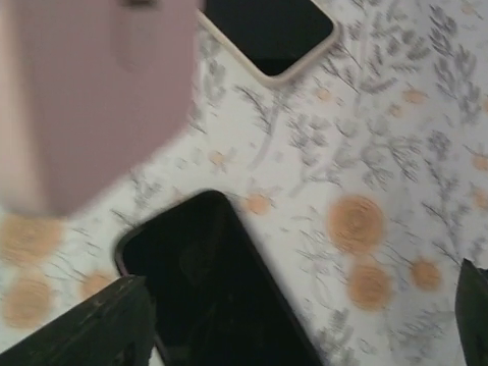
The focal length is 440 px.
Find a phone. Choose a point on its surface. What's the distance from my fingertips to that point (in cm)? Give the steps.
Where the fingertips would meet: pixel (314, 298), depth ≈ 9.5 cm
Phone: pixel (232, 337), depth ≈ 25.2 cm
Forward = object depth - fingertip depth = 25.2 - 9.5 = 15.7 cm
Right of the fingertips ≈ -4.4 cm
Down from the fingertips ≈ 7.9 cm
Distance = sqrt(forward^2 + right^2 + down^2) = sqrt(15.7^2 + (-4.4)^2 + 7.9^2) = 18.1 cm
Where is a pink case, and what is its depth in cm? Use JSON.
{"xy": [79, 62], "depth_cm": 8.6}
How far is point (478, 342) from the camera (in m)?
0.092
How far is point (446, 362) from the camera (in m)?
0.268
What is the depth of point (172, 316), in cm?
25.1
